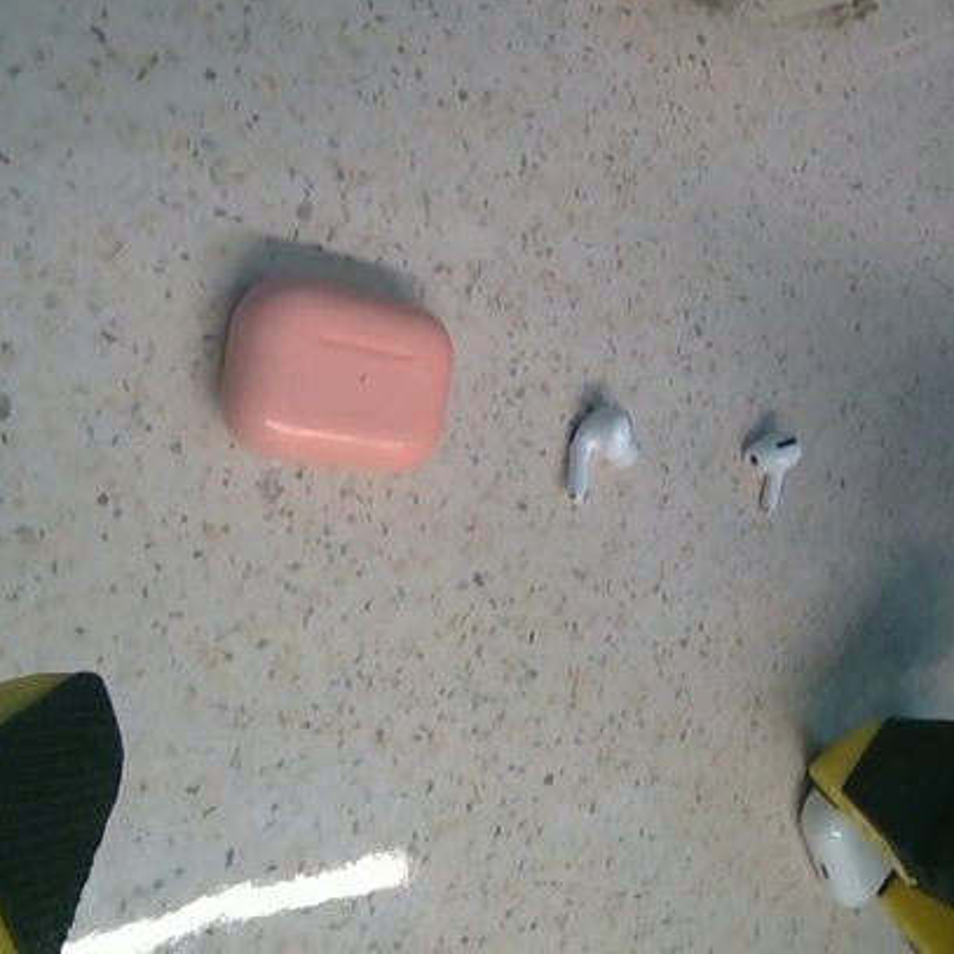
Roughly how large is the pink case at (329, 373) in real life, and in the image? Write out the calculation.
Real span: about 5.8 cm
Edges: (224, 359), (449, 391)
Span in the image = sqrt((449 - 224)^2 + (391 - 359)^2) = 227 px
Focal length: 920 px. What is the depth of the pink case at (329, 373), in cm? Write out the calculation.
Distance from the camera = focal length * real span / span in the image = 920 * 5.8 / 227 = 23.5 cm
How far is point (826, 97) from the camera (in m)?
0.379
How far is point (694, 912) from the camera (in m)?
0.339
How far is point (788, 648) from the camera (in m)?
0.371
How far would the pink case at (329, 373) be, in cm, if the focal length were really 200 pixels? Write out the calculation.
Distance from the camera = focal length * real span / span in the image = 200 * 5.8 / 227 = 5.1 cm
